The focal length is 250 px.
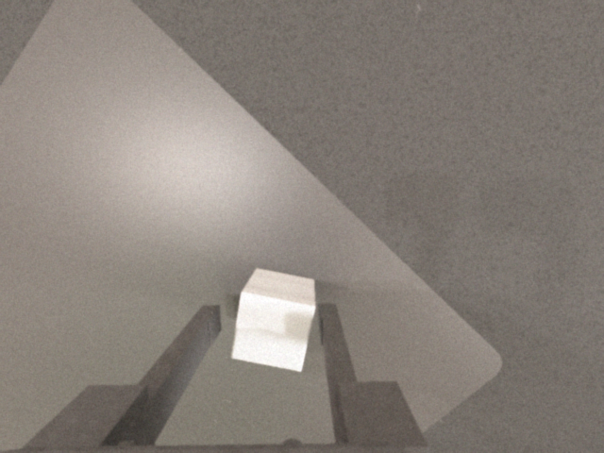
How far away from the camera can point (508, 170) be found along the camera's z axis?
0.461 feet

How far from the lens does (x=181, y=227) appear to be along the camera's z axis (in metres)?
0.152

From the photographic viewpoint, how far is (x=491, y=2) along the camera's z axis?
0.415 feet

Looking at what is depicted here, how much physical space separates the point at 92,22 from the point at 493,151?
23.2 centimetres

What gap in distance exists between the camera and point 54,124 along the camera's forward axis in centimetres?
14.4

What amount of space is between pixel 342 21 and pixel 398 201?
101mm

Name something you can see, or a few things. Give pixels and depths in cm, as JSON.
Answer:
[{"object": "cube", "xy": [275, 319], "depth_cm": 12.1}]

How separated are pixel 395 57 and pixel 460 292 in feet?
0.466

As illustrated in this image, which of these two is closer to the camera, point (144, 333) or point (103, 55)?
point (103, 55)

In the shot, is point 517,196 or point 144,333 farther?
point 144,333

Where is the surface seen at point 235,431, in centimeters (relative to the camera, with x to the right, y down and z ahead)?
(-4.8, 14.7, 17.7)

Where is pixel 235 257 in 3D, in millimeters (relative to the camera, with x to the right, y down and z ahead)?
(-42, 19, 154)

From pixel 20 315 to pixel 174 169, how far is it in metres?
0.149

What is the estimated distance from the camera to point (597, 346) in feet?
0.517

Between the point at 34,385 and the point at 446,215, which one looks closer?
the point at 446,215

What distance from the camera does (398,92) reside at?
135 millimetres

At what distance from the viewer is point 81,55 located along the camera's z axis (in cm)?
13.7

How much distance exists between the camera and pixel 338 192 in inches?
5.74
